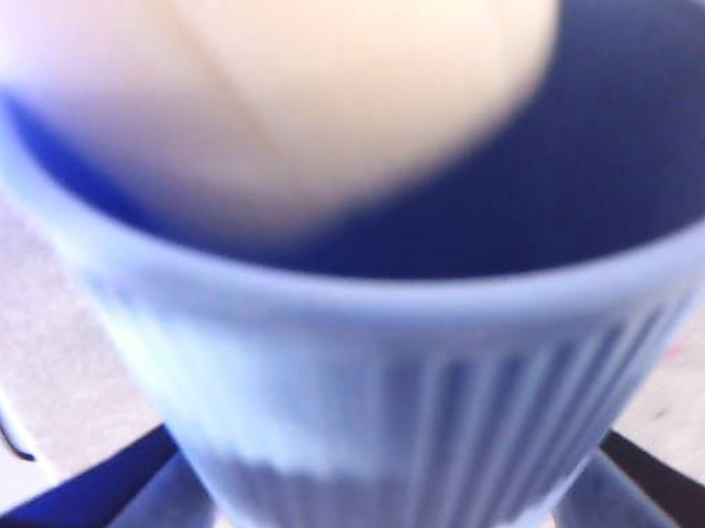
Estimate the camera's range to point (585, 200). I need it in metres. Looks like 0.098 metres.
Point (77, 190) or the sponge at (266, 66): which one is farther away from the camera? The sponge at (266, 66) is farther.
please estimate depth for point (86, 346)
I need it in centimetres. Somewhere near 18.3 centimetres.
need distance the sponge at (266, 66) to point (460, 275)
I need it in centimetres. Roughly 5.5 centimetres.
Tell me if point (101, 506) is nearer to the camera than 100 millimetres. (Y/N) Y
